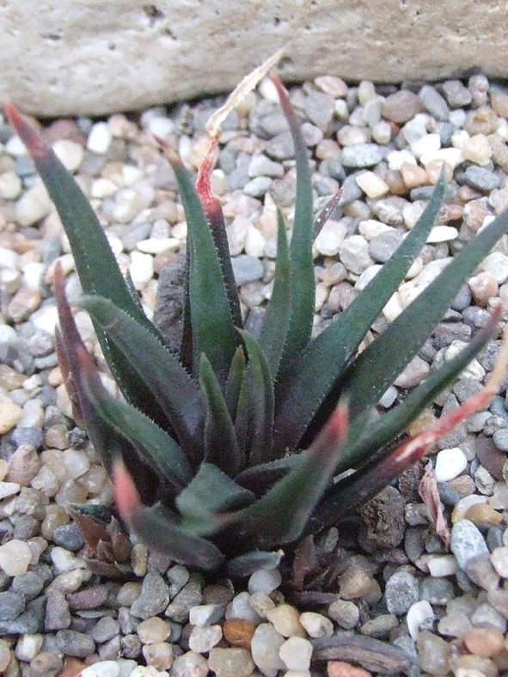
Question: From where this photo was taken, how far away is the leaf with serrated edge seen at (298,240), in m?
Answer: Somewhere near 0.205m.

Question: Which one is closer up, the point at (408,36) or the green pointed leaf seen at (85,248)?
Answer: The green pointed leaf seen at (85,248) is closer.

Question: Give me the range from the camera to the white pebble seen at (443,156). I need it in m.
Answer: Depth: 0.279m.

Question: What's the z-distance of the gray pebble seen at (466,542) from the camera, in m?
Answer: 0.212m.

